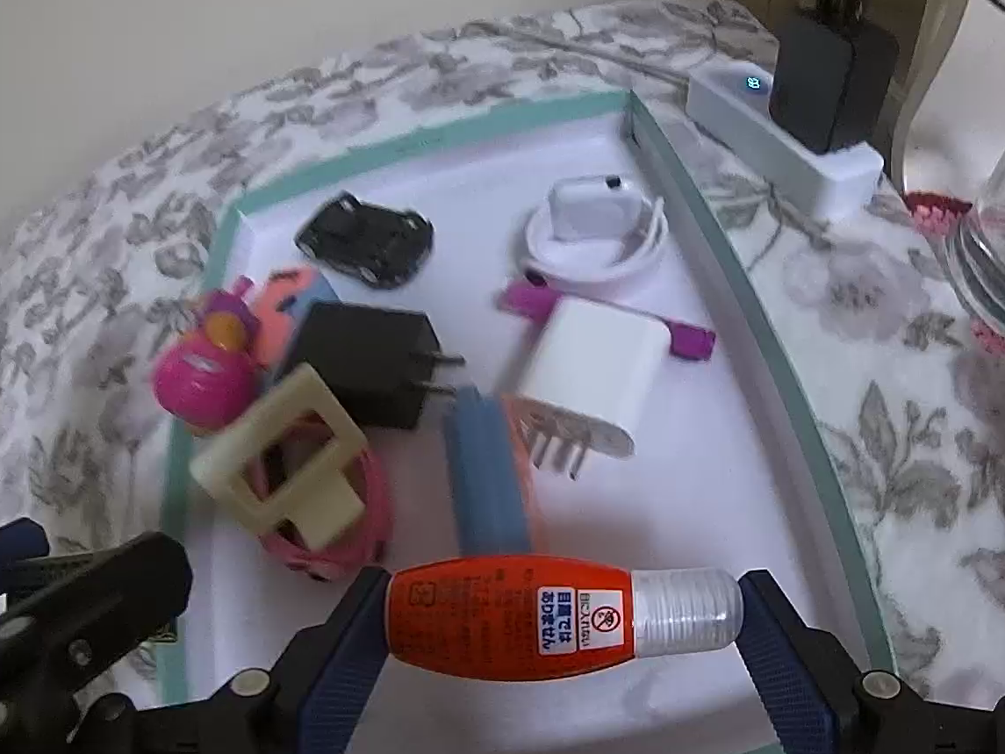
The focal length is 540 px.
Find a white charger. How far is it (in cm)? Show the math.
Pixel: (595, 359)
Endpoints: (560, 467), (614, 307)
Apparent span = √((614 - 560)² + (467 - 307)²) = 169 px
True span ≈ 5.7 cm
Distance = focal length · true span / apparent span = 540 · 5.7 / 169 = 18.2 cm
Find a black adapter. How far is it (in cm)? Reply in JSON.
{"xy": [835, 69], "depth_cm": 16.5}
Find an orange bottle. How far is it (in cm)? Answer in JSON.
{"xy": [484, 616], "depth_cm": 10.2}
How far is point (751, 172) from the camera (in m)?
0.245
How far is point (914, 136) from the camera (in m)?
0.221
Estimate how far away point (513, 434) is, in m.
0.156
